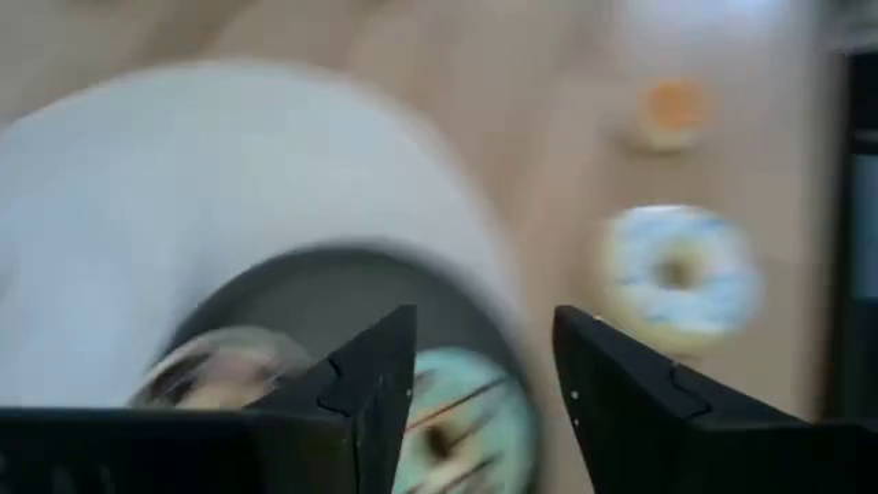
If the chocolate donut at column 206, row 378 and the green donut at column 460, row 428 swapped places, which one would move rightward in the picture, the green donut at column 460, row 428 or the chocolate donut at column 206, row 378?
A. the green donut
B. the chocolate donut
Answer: B.
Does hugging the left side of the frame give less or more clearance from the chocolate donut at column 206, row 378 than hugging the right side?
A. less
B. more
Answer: A.
